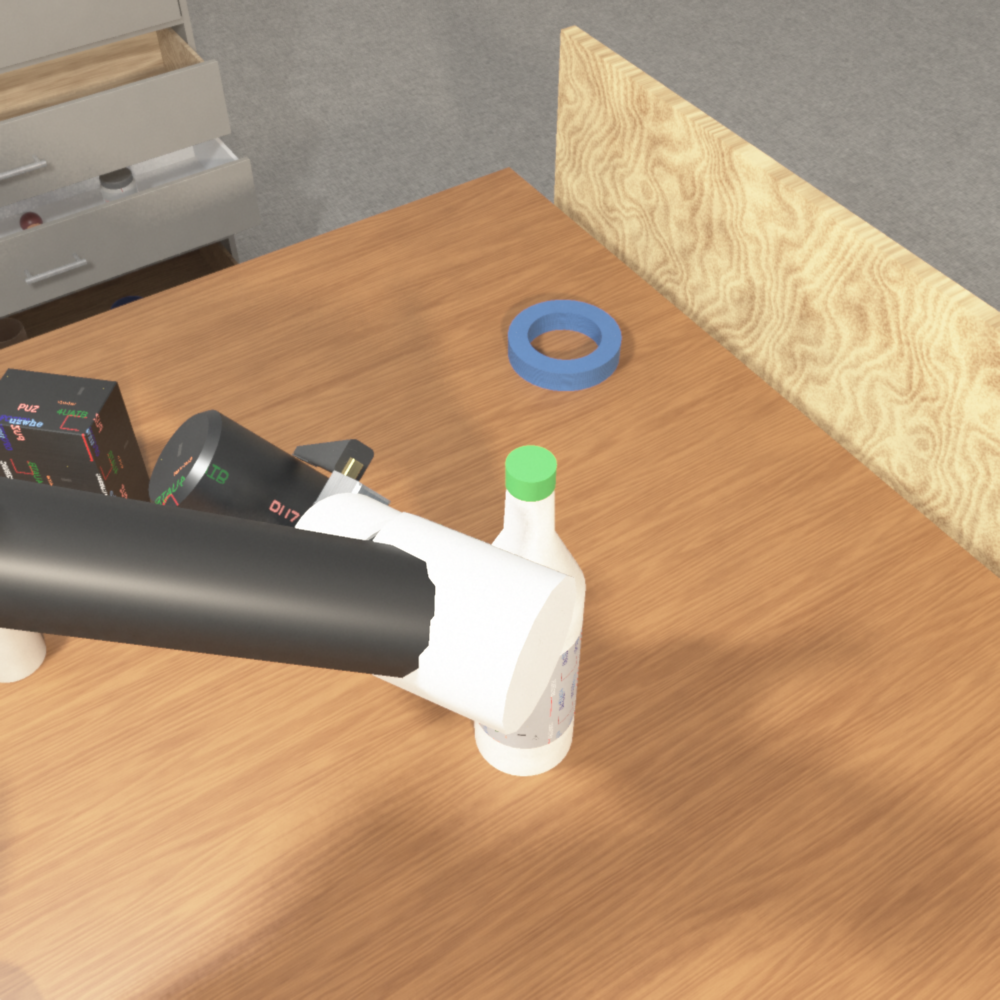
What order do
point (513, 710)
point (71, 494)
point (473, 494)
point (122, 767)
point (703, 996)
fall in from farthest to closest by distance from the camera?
point (473, 494) > point (122, 767) > point (703, 996) > point (513, 710) > point (71, 494)

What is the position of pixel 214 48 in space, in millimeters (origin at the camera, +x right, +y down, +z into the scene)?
(-854, -1351, 3466)

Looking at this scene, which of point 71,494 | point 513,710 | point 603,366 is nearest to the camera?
point 71,494

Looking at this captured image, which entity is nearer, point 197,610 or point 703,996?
point 197,610

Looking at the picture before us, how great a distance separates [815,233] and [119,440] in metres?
0.682

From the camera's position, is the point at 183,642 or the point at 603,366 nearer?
the point at 183,642

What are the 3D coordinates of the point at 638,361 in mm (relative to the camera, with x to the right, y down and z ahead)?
(142, -142, 1192)

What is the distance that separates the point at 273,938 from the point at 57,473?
0.404m

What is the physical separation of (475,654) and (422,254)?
2.804 ft

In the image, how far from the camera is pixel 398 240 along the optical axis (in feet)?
4.371

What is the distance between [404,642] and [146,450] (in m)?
0.646

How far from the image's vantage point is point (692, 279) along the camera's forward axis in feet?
4.401

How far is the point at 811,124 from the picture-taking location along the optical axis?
317.5 cm

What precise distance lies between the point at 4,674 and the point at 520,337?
57.6 centimetres

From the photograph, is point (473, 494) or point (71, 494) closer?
point (71, 494)

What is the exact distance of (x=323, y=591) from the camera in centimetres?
52.5

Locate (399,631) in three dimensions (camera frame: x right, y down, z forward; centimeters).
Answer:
(-4.7, 6.1, 54.0)

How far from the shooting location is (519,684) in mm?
552

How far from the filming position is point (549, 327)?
1.220 meters

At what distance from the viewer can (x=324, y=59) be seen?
342.1 centimetres

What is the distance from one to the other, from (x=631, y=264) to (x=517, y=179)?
17.5cm

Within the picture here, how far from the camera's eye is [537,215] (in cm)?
136.5

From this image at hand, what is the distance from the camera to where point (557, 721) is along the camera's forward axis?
0.832 metres
